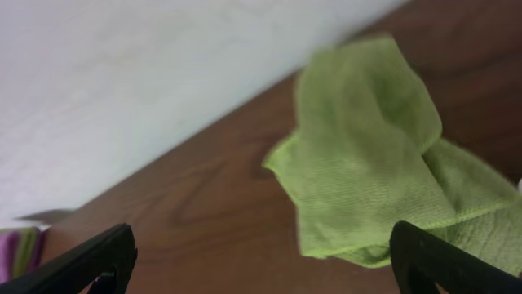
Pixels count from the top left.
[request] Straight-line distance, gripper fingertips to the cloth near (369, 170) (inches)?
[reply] Close to 4.2 inches.
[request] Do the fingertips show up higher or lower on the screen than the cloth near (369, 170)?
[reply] The fingertips are lower in the photo.
